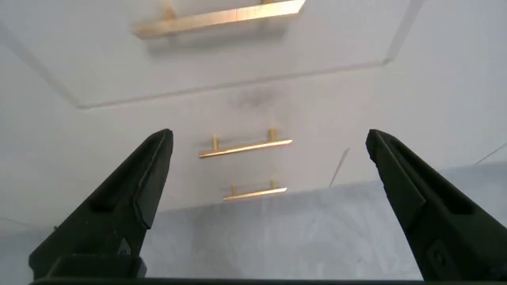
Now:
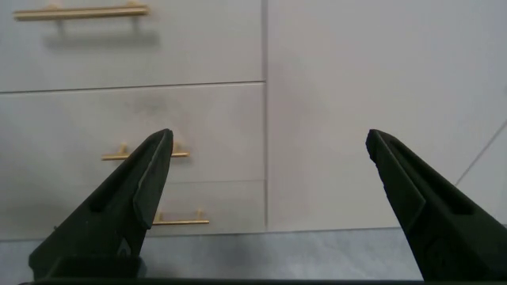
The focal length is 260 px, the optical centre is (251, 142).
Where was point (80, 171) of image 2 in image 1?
hidden
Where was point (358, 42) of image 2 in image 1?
out of view
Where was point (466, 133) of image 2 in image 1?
out of view
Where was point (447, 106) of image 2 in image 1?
out of view
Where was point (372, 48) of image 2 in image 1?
out of view
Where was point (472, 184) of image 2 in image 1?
out of view
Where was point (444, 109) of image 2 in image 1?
out of view
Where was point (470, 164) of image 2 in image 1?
out of view
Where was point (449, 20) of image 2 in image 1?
out of view
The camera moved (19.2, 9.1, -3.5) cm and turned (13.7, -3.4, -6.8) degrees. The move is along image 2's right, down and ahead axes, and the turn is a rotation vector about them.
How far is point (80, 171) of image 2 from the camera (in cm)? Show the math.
Same point in image 1: hidden, so can't triangulate
Estimated depth ≈ 47.2 cm
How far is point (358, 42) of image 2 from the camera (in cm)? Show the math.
Same point in image 1: out of view, so can't triangulate
Estimated depth ≈ 30.8 cm
